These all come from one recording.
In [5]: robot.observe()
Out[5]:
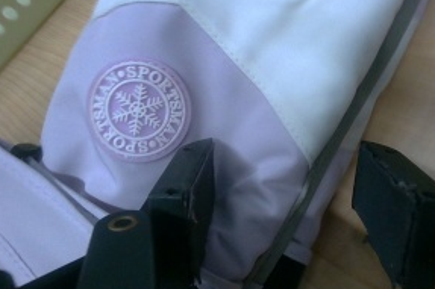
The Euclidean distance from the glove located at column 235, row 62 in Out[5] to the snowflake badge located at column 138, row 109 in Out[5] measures 0.031 m.
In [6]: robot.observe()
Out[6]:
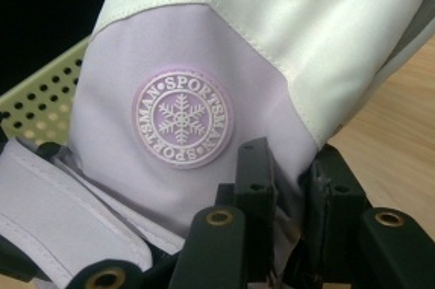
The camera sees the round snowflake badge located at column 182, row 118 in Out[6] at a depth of 0.095 m.
